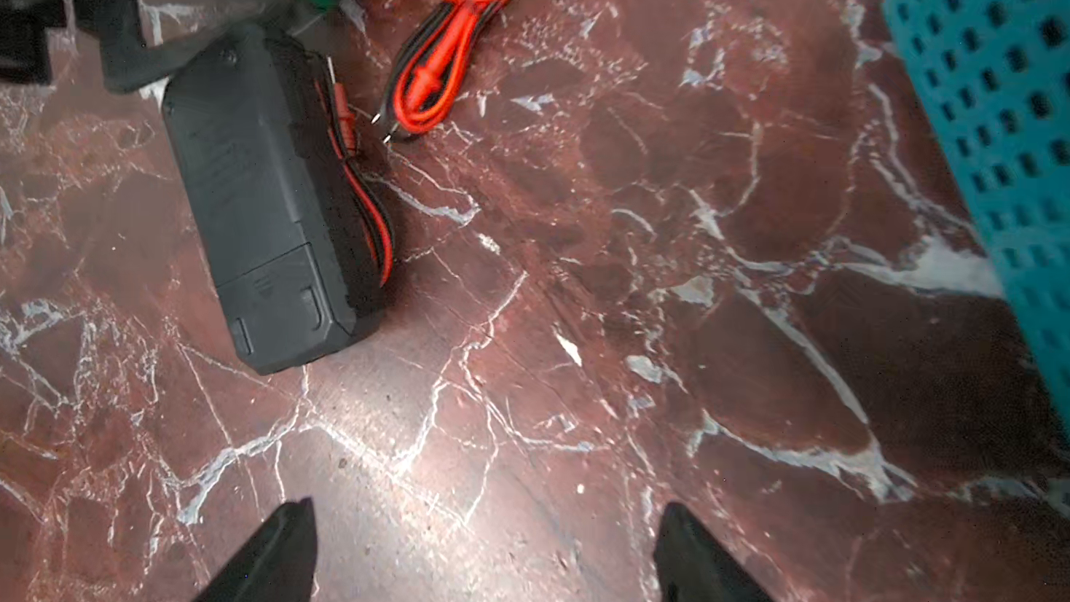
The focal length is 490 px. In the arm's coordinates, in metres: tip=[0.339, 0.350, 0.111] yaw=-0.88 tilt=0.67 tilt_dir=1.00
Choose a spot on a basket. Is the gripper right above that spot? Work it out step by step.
Basket: at (1039, 119)
Spot straight below the gripper: (537, 436)
Gap right in the picture ~ 0.120 m
Gap up in the picture ~ 0.081 m
Picture right, in the arm's axes = (cos(yaw), sin(yaw)) = (cos(-0.88), sin(-0.88)) = (0.637, -0.771)
Picture up, in the arm's axes = (-sin(yaw), cos(yaw)) = (0.771, 0.637)
Move = gap right * picture right + gap up * picture up = 0.120 * (0.637, -0.771) + 0.081 * (0.771, 0.637) = (0.139, -0.041) m
New position = tip + move = (0.339, 0.350) + (0.139, -0.041) = (0.478, 0.309) m
Length of the move = sqrt(0.139**2 + (-0.041)**2) = 0.145 m
Lined up (within 0.02 m)? 0.145 >= 0.02, so no
